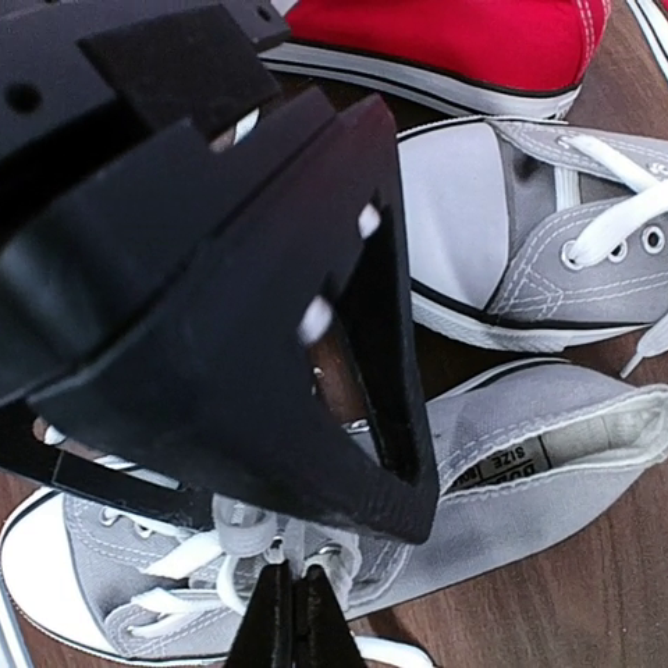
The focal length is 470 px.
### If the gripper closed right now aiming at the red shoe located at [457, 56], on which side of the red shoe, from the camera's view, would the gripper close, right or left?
Left.

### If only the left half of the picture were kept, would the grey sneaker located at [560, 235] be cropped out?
Yes.

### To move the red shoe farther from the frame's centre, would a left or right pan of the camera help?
Left.

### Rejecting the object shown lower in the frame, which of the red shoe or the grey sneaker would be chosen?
The red shoe.

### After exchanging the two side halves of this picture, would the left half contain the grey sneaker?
Yes.

